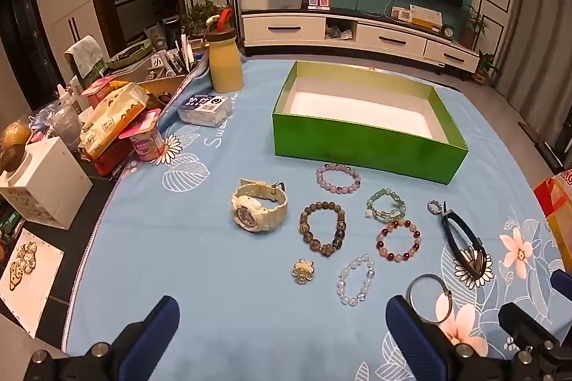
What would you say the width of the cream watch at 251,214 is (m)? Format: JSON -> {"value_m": 0.060}
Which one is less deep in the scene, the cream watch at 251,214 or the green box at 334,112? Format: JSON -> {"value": "cream watch"}
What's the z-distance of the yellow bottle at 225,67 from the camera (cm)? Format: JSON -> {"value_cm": 42.7}
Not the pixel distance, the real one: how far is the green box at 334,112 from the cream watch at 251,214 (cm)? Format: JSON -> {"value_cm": 27.9}
